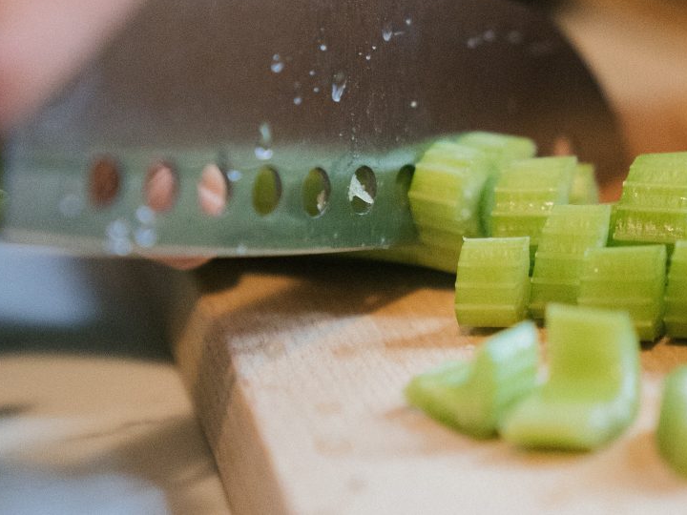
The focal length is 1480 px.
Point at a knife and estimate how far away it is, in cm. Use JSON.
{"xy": [285, 107], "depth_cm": 35.3}
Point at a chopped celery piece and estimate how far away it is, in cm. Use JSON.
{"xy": [580, 382], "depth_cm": 30.5}
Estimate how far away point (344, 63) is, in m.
0.369
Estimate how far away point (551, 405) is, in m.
0.300
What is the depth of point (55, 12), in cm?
29.3
